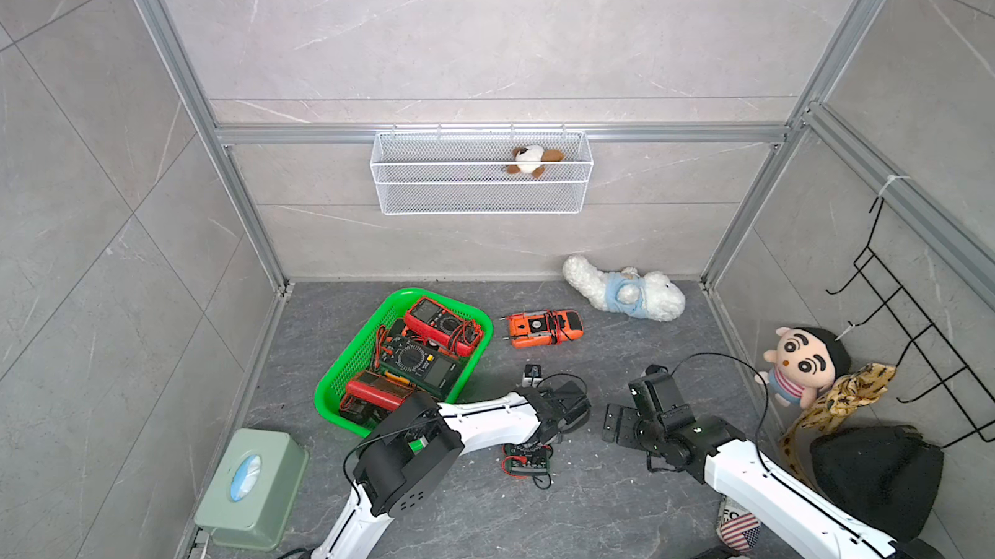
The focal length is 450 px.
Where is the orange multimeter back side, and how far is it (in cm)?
(533, 329), 107.6 cm
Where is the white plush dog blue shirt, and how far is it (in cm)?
(613, 292), 108.5 cm
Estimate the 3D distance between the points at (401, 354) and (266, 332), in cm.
43.9
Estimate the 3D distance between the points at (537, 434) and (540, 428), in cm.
2.3
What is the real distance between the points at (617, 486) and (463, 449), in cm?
48.7
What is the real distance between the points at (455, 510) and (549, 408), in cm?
30.5
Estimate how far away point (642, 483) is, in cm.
88.0
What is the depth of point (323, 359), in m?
1.066
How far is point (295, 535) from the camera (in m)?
0.827
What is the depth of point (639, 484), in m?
0.880
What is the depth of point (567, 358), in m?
1.068
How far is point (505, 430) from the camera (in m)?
0.616
